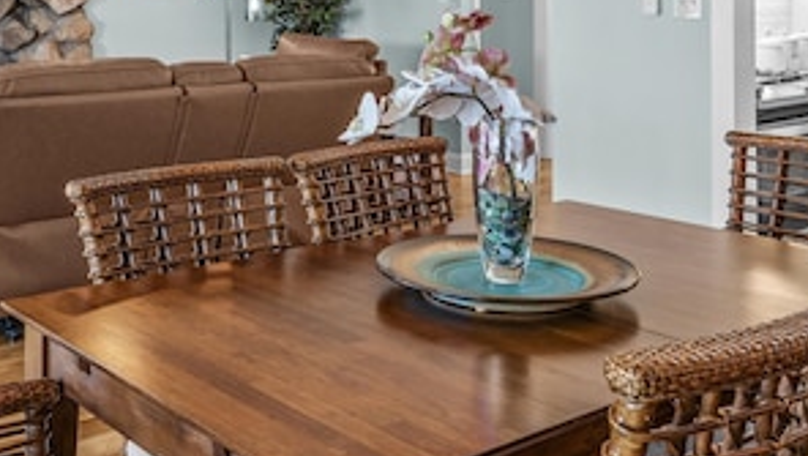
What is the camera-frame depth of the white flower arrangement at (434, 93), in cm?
178.6
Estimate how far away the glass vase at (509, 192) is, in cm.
181.4
